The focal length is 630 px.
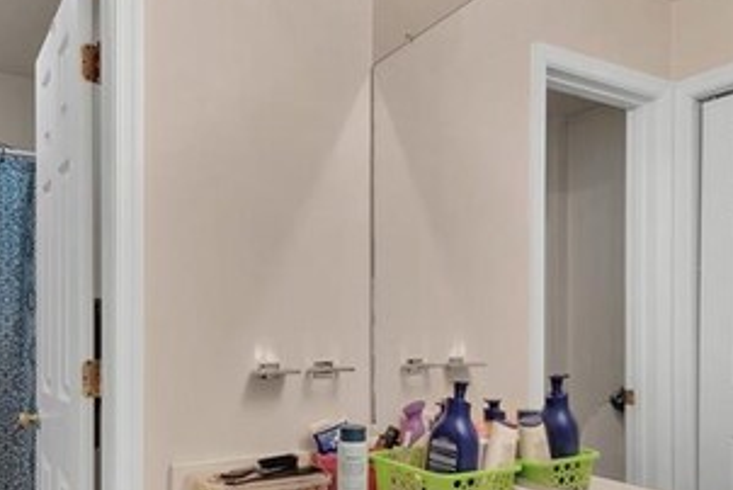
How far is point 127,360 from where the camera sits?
122 cm

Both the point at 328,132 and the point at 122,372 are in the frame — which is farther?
the point at 328,132

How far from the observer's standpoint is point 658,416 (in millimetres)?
1032

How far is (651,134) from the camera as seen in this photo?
3.51 feet

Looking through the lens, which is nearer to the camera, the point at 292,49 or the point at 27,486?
the point at 292,49

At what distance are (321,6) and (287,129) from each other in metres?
0.34

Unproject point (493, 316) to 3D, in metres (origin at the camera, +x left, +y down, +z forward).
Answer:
(-0.26, 0.16, 1.35)

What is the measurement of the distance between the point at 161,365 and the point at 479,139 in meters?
0.85

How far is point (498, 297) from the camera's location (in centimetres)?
135

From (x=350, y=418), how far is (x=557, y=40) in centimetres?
93

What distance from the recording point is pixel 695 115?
1.02 metres

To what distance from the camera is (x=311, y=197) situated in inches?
60.5

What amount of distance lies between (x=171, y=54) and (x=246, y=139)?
24cm

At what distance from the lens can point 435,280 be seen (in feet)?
4.95

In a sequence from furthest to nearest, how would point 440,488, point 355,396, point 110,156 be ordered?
point 355,396, point 110,156, point 440,488

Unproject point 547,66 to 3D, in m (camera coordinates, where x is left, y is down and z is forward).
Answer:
(-0.33, -0.32, 1.28)

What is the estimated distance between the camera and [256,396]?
1.39 metres

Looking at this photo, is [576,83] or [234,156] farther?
[234,156]

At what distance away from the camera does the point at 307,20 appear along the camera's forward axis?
1.60 m

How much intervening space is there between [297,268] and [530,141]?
0.57 meters

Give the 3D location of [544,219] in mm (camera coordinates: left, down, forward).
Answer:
(-326, -38, 1250)

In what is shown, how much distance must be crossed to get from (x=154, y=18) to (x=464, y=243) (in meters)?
0.83

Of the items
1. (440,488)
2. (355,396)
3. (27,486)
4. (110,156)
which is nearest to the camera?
(440,488)
